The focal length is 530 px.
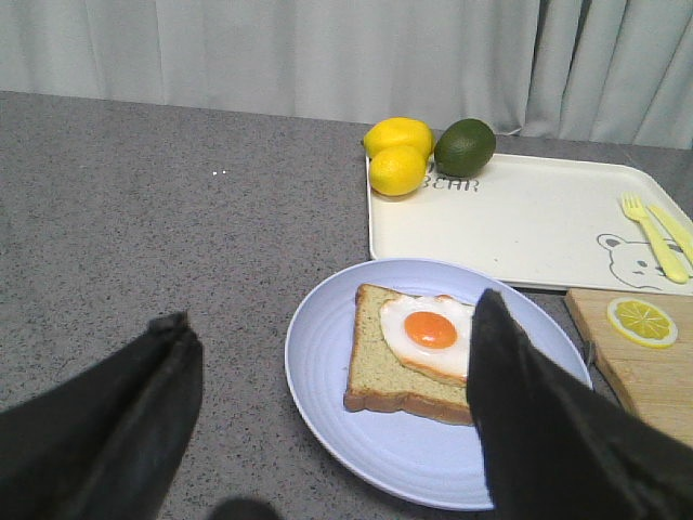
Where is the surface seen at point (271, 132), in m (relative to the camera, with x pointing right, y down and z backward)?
(-0.104, -0.141, -0.725)

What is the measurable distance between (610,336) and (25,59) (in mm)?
776

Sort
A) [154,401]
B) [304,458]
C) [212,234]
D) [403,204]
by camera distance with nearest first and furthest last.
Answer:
[154,401] → [304,458] → [212,234] → [403,204]

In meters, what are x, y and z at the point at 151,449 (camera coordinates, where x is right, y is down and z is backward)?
(-0.031, 0.034, -0.086)

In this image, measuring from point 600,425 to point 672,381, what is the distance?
41.1 centimetres

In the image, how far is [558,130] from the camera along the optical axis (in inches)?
31.47

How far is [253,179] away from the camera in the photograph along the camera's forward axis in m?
0.62

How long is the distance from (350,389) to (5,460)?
321 mm

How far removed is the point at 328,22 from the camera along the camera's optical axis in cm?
69.2

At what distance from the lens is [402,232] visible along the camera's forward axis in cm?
56.5

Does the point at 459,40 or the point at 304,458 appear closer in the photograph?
the point at 304,458

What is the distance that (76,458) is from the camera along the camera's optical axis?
0.07 m

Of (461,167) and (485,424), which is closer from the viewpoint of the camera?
(485,424)

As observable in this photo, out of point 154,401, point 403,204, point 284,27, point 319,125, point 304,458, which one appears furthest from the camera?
point 319,125

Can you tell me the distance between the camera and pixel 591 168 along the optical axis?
28.21 inches

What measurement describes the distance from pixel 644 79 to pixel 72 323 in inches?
30.45

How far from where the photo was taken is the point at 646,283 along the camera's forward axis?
1.744 ft

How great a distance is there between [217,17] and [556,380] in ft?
2.29

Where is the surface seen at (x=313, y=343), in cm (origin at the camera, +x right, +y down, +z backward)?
(-2.6, 8.4, -41.3)

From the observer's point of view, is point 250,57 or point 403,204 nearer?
point 403,204

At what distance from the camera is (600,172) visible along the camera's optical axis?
0.71m

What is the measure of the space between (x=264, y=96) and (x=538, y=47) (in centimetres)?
38.3

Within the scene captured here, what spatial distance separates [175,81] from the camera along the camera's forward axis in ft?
2.42
